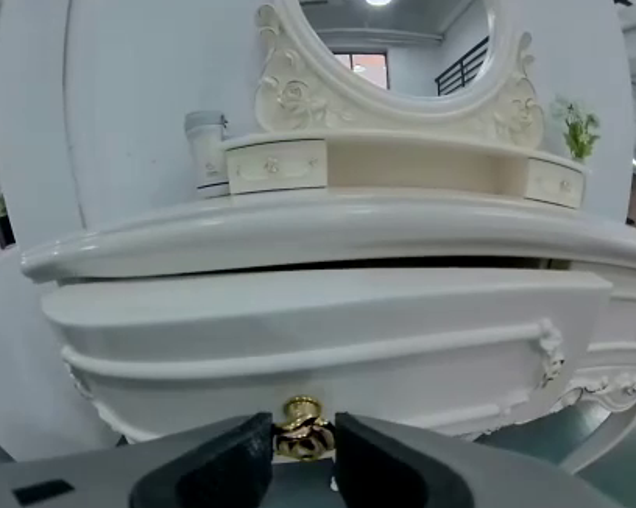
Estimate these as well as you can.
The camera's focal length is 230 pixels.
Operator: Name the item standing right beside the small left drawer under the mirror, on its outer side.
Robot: A white cup-like container
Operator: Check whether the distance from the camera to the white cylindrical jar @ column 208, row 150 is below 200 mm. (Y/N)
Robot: N
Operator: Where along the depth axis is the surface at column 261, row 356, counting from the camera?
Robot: roughly 101 mm
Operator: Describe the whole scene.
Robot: A gripper is closed around a gold knob on the front of a white, ornate vanity table, and the wide drawer appears slightly open. Above it are a rounded mirror with a carved floral frame, two small drawers with an open shelf between them, a white cup-like container on the left and a green plant on the right. The wall behind is pale, and the mirror reflects a window and a dark railing.
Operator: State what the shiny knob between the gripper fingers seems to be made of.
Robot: Gold-coloured metal, perhaps brass
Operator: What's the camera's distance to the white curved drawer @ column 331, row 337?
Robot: roughly 104 mm
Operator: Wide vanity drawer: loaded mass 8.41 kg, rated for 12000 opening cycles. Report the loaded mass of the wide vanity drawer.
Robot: 8.41 kg
